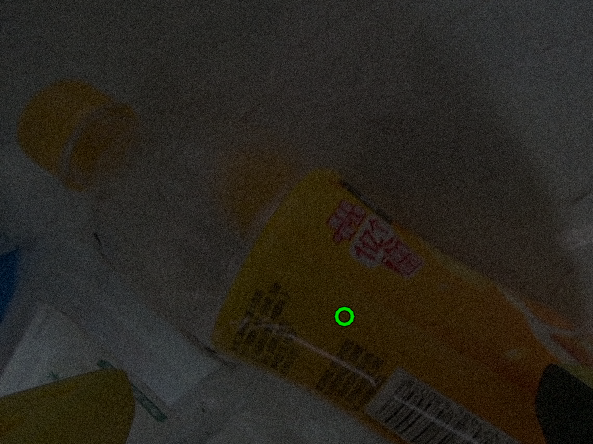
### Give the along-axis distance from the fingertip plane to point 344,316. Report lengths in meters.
Point 344,316 is 0.012 metres ahead.

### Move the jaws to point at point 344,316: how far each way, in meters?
Translate 0.002 metres to the right and 0.011 metres up.

